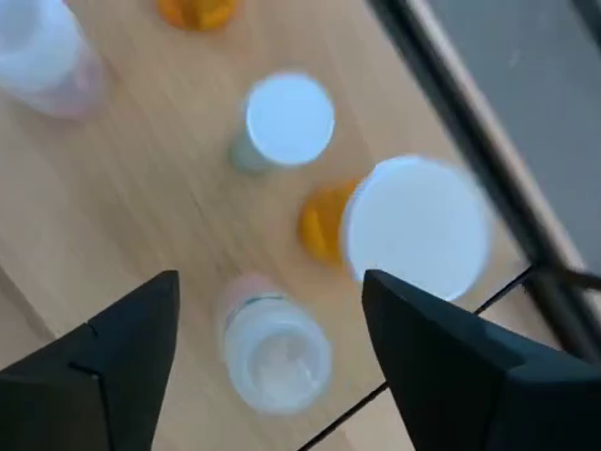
1. Tell me how the hand must move, in its own frame, to be at the white cap at x=416, y=227. (in centimeters) Return JSON. Use signs: + is right and down and forward.
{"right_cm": 3.9, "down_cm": -1.5, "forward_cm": 1.2}
2. Is the bottle at x=18, y=39 located on the left relative to the gripper in this image? Return JSON.
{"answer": true}
3. would 5 cm of forward travel leave the gripper short of the bottle at x=18, y=39
Return JSON.
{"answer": false}
